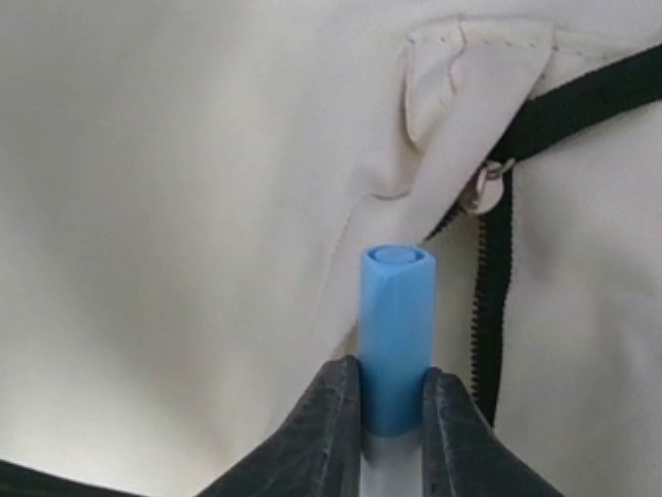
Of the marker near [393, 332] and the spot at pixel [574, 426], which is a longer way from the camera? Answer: The spot at pixel [574, 426]
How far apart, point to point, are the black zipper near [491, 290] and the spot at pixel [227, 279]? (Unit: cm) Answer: Approx. 8.8 centimetres
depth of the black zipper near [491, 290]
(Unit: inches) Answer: Approx. 6.7 inches
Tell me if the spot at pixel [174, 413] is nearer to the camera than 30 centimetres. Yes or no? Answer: Yes
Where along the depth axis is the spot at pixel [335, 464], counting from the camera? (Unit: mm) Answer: Approx. 99 millimetres
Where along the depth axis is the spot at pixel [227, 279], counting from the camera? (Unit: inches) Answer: Approx. 9.2 inches
